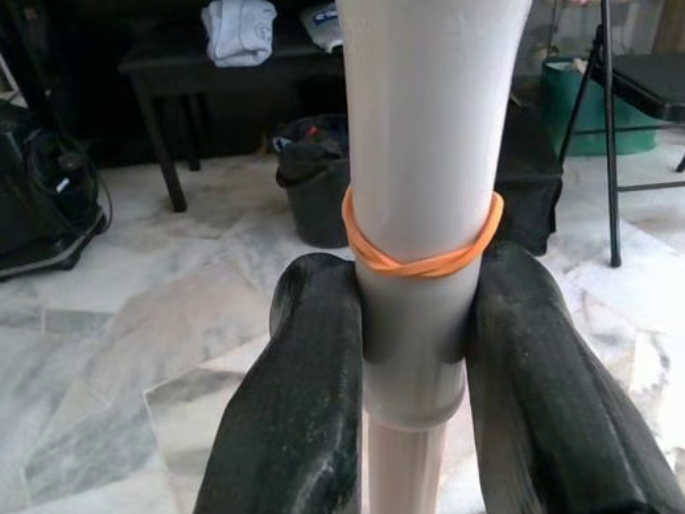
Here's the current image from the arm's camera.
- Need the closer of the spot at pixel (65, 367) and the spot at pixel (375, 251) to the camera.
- The spot at pixel (375, 251)
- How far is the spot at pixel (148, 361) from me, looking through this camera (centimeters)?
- ~114.0 centimetres
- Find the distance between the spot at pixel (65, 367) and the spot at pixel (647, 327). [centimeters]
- ~121.5 centimetres
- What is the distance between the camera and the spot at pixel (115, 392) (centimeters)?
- ~108.3 centimetres
